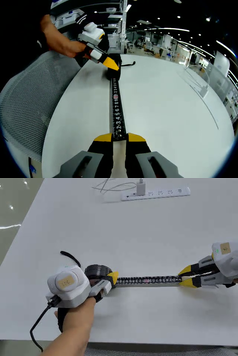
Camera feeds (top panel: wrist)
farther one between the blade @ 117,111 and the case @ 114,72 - The case
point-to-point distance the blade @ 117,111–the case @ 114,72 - 14.1 cm
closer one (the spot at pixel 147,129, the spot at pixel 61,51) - The spot at pixel 147,129
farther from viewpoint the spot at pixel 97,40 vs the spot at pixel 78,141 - The spot at pixel 97,40
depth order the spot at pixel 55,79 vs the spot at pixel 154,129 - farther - The spot at pixel 55,79
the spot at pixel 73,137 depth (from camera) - 11.6 cm
